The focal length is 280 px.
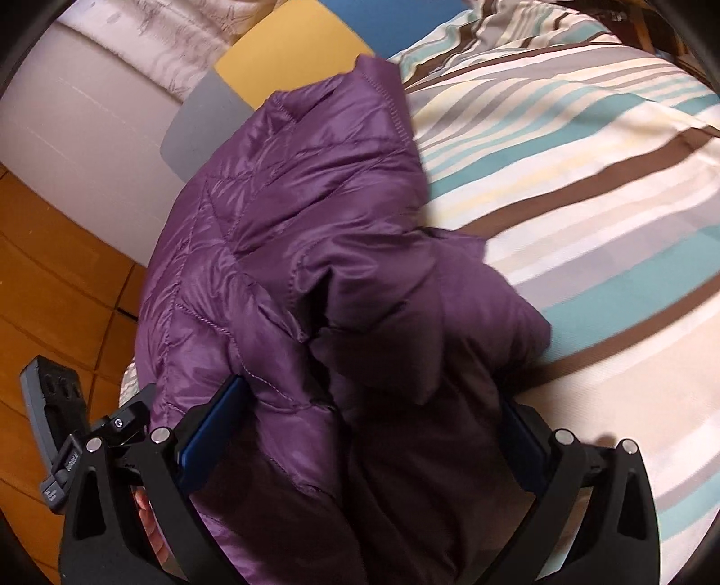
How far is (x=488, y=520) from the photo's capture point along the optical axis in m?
0.08

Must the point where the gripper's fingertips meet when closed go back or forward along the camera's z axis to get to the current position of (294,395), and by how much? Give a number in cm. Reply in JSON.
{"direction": "back", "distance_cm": 3.0}

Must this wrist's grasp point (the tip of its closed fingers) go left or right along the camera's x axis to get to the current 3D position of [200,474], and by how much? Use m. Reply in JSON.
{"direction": "left", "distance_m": 0.053}

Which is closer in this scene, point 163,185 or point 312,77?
point 312,77

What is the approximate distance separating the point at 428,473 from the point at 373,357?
0.163 feet

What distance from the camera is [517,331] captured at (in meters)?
0.09

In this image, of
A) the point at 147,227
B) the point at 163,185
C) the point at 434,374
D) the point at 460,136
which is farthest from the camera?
the point at 147,227

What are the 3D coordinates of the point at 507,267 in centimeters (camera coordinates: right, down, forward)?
(7.7, -1.8, 12.8)

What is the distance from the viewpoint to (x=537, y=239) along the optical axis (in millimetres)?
122

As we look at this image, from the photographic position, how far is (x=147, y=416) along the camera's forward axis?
0.12 metres

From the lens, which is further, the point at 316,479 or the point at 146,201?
the point at 146,201

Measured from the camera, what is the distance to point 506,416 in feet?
0.28

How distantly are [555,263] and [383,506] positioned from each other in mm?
134

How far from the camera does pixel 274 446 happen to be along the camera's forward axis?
96 mm

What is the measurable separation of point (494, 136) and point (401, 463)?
222 millimetres

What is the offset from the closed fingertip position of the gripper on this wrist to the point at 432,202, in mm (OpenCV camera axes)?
(50, -106, 51)

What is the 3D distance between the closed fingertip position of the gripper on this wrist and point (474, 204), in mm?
125

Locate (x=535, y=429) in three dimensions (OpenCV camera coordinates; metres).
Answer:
(0.058, 0.042, 0.071)

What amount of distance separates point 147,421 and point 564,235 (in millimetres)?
256

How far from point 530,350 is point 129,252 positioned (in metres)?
2.04

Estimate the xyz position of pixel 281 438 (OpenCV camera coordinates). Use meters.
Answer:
(-0.030, 0.053, 0.096)

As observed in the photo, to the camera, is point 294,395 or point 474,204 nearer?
point 294,395

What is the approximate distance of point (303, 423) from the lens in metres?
0.10

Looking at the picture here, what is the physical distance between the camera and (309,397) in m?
0.10

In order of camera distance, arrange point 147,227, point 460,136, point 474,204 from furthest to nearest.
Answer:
point 147,227
point 460,136
point 474,204

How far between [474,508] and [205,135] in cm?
104.6

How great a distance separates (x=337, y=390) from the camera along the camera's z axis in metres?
0.10
